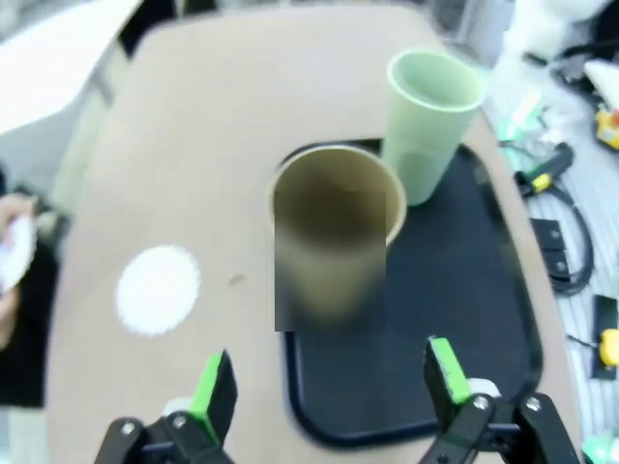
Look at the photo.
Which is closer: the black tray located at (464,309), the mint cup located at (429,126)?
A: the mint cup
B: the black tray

A

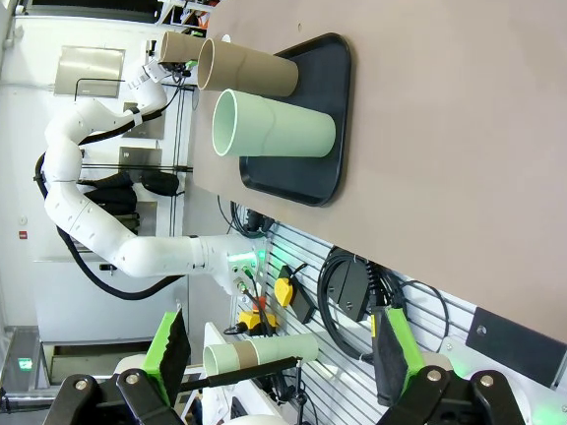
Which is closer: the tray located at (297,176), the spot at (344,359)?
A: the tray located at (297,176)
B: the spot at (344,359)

A

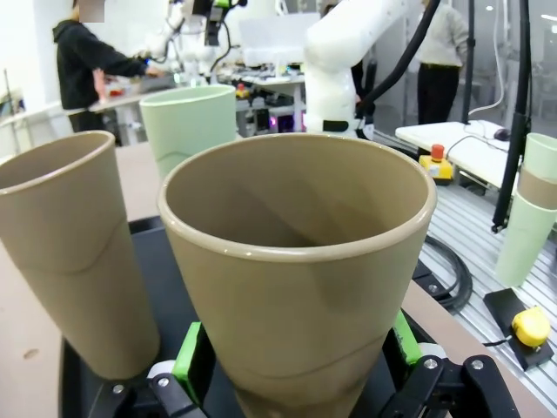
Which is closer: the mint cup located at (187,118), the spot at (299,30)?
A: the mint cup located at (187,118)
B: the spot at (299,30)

A

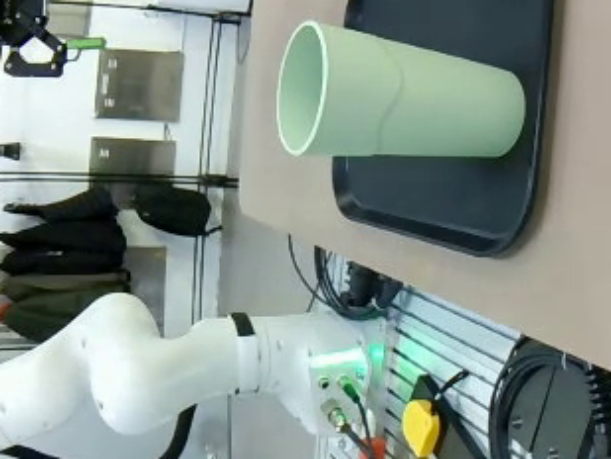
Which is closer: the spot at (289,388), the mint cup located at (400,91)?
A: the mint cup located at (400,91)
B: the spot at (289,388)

A

